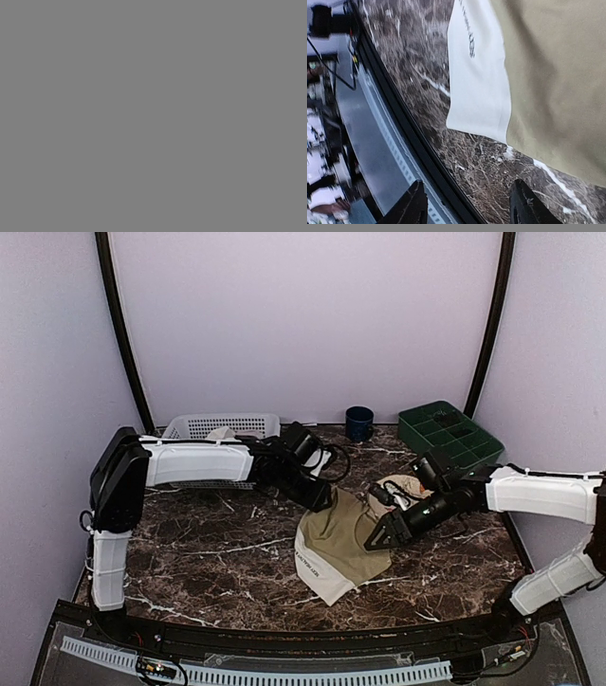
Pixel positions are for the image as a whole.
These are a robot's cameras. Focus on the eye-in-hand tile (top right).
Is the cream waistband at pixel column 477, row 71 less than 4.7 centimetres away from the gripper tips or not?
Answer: No.
